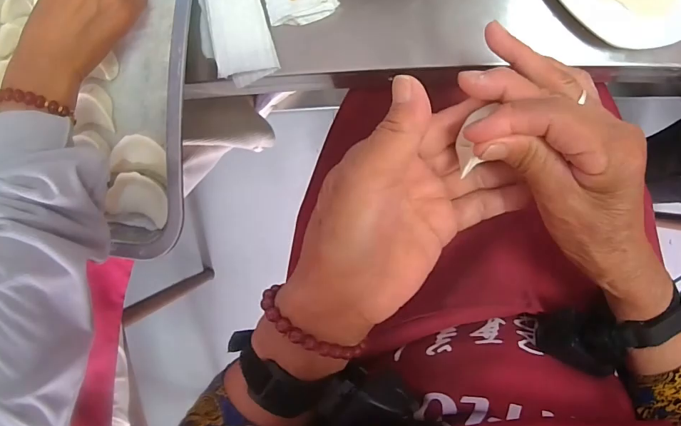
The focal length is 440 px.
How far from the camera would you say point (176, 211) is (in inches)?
11.68

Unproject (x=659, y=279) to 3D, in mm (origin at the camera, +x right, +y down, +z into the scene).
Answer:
(185, 48, 209)

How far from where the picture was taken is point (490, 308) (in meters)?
0.30

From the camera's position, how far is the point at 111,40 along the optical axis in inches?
9.91

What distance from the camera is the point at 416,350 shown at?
0.973 ft

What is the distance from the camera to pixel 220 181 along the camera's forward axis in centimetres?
93.0

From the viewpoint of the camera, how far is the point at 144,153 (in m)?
0.30

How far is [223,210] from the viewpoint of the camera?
3.058 ft

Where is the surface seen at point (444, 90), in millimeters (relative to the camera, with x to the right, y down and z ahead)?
(60, -70, 242)

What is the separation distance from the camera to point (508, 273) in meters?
0.31

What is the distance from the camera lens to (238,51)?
0.29 meters
